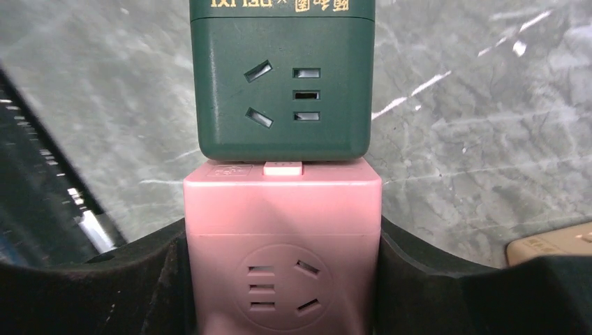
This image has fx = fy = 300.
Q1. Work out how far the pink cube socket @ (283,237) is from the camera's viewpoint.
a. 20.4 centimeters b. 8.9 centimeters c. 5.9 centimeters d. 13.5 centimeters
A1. b

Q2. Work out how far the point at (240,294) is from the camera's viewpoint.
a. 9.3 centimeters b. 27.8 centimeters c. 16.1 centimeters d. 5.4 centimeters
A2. a

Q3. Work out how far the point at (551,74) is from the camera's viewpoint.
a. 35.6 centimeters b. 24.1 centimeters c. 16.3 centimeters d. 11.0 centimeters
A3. c

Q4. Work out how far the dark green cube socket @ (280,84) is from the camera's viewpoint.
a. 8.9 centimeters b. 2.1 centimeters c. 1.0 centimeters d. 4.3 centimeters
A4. a

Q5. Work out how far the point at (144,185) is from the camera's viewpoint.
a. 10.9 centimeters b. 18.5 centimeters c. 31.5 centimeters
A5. b

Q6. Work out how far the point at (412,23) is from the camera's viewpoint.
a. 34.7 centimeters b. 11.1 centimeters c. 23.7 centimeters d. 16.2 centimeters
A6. d

